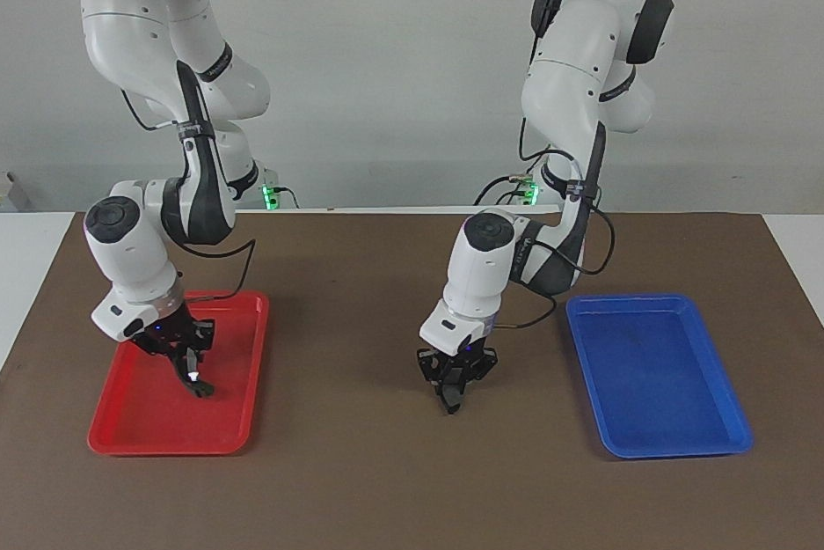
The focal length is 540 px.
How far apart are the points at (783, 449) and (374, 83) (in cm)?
140.1
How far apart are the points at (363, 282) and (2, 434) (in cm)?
69.1
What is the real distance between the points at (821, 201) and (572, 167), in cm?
197.9
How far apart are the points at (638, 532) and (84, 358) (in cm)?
100.8
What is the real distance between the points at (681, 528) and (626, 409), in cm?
20.7
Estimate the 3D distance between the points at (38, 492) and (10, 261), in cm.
54.1
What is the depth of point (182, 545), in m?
0.82
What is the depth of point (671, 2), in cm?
79.0
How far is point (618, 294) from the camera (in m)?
1.09
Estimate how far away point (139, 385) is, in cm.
97.4
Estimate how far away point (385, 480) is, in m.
0.89
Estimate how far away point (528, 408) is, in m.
0.97
